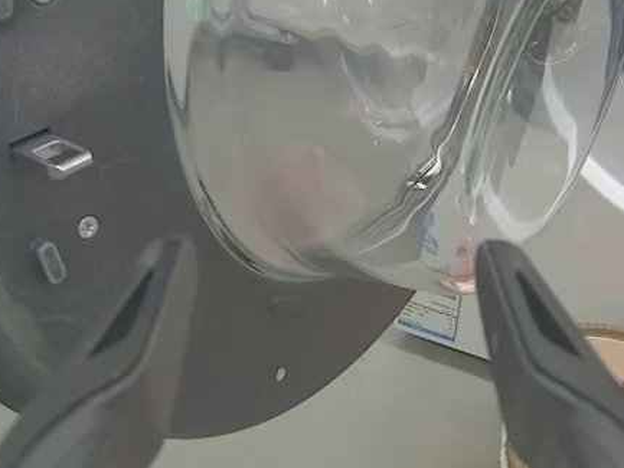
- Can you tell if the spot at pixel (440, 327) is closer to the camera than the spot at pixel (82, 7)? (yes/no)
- No.
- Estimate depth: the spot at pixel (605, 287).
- Roughly 0.616 m.
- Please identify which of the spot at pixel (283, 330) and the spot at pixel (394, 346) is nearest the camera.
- The spot at pixel (283, 330).
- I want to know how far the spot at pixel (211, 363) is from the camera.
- Roughly 0.295 m.
